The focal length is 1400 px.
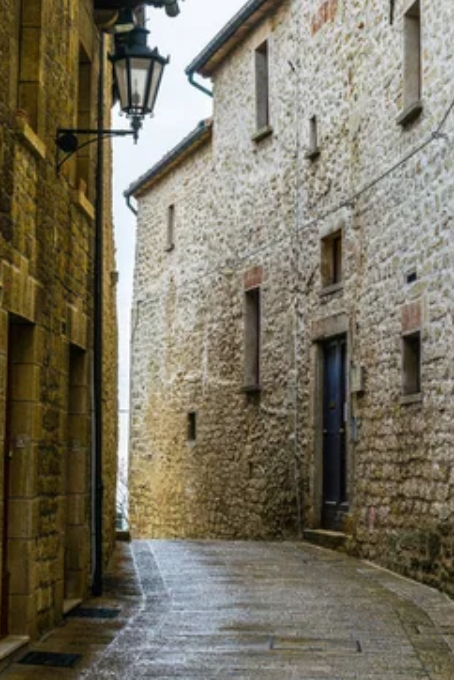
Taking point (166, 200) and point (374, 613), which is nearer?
point (374, 613)

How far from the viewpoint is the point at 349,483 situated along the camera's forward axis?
581 inches

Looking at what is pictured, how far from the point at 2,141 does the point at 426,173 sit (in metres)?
5.30

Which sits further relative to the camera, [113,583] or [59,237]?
[113,583]

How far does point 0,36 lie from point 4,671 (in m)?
3.43

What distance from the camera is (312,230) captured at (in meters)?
16.6

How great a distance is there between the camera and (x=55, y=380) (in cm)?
953

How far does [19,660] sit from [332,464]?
8235mm

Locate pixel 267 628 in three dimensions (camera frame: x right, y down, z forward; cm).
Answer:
(26, 187, 911)

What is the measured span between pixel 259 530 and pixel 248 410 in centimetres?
184

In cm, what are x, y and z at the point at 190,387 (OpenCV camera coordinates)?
(-58, 76, 2219)

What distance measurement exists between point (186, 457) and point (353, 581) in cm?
1034

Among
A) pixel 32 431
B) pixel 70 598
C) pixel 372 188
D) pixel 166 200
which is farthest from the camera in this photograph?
pixel 166 200

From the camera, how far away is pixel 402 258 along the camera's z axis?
1281 centimetres

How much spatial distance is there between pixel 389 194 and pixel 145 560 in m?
4.34

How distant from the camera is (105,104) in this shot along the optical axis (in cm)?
1251

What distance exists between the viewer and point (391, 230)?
1328 centimetres

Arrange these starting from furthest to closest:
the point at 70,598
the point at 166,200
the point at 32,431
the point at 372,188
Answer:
1. the point at 166,200
2. the point at 372,188
3. the point at 70,598
4. the point at 32,431

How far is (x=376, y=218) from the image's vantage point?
45.5 ft

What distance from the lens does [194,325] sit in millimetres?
22418

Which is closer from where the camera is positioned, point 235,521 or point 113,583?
point 113,583

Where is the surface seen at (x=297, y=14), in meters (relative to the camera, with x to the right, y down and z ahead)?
(0.88, -4.08, 17.42)

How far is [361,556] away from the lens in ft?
46.2
